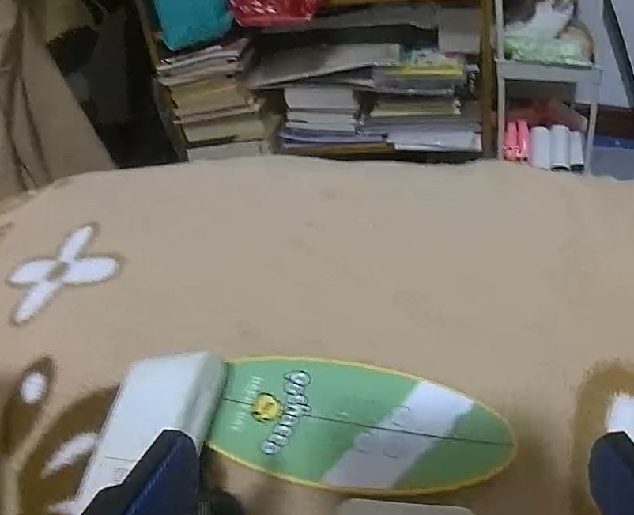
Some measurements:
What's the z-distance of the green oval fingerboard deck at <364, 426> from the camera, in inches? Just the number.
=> 7.0
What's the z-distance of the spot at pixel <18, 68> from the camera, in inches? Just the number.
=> 33.5
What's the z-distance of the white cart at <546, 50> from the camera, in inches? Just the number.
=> 29.1
